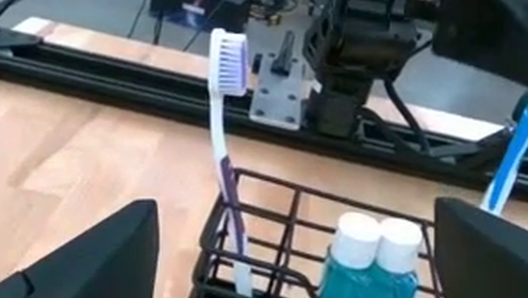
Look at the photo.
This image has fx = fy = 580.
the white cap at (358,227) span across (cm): 2.2
